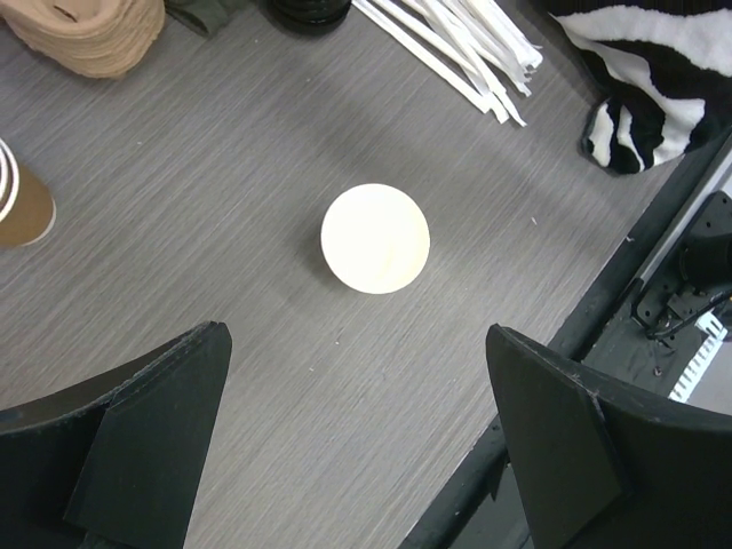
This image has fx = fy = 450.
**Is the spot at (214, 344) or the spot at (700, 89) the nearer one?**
The spot at (214, 344), I think.

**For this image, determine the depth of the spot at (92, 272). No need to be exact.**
Somewhere near 40 cm.

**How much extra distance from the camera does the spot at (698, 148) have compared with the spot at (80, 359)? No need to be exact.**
It's 12 cm farther away.

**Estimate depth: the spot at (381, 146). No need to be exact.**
I'd say 46 cm.

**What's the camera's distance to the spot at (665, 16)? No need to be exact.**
I'd say 43 cm.

